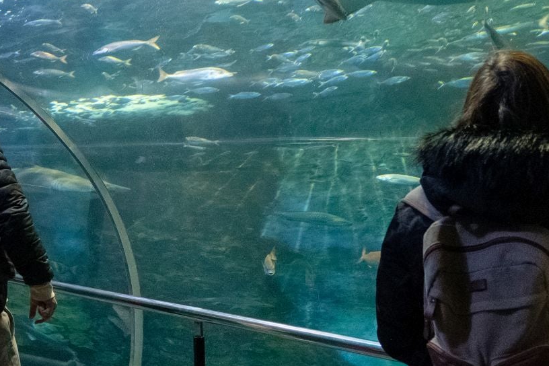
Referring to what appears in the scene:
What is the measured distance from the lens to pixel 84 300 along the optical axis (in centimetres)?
778

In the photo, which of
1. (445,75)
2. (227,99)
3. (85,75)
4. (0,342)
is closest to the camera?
(0,342)

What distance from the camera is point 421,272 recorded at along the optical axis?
1421 mm

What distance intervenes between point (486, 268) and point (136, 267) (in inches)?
244

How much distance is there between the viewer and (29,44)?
6.66 meters

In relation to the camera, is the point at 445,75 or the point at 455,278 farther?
the point at 445,75

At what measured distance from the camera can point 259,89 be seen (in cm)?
936

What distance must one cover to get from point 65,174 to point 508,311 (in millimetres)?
6345

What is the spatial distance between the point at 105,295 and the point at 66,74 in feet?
15.3

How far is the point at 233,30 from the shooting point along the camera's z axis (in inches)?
327

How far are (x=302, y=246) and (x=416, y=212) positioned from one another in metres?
8.19

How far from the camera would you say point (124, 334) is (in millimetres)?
7269

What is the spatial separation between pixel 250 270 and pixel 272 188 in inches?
43.7

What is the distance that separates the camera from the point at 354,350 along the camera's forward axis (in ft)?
6.88

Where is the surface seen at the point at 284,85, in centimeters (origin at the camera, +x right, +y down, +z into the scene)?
(12, -136, 970)

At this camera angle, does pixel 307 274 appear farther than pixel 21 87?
Yes

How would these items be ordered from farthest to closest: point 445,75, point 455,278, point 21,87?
point 445,75 → point 21,87 → point 455,278

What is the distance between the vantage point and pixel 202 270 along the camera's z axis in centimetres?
912

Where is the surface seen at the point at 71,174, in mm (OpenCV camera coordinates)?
(-2078, -89, 7075)

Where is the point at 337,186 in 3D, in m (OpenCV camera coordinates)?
(0.85, 0.04, 9.86)

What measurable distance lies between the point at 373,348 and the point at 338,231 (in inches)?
305

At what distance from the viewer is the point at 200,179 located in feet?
29.5

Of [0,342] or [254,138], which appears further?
[254,138]
